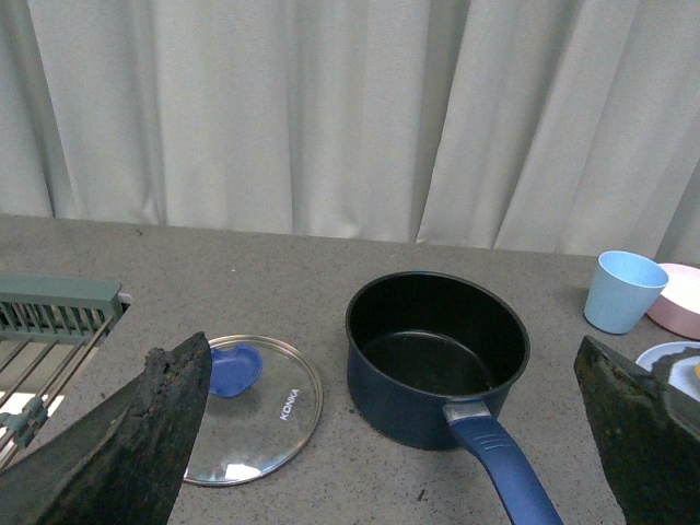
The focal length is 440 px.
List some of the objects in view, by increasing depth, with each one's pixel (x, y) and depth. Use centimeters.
glass pot lid: [247, 436], 39.1 cm
white plate: [684, 377], 47.8 cm
dark blue saucepan: [434, 359], 48.5 cm
light blue cup: [625, 286], 50.4 cm
pink bowl: [677, 308], 53.2 cm
green dish rack: [54, 313], 57.2 cm

